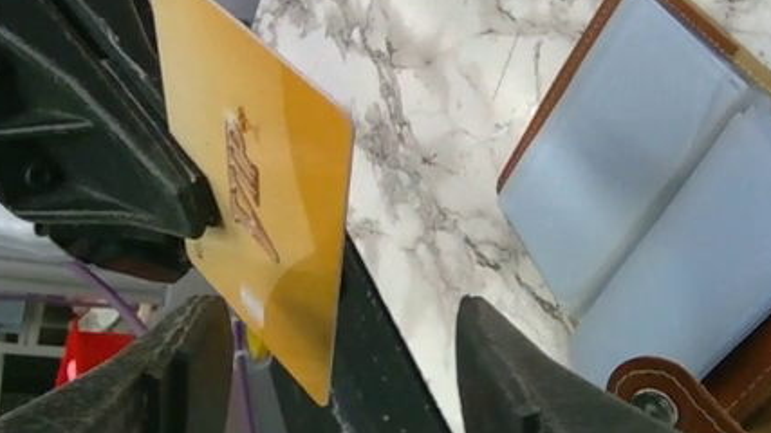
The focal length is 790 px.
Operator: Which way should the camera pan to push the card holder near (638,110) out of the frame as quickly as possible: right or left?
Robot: left
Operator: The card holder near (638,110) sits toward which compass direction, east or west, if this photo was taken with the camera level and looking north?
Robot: east
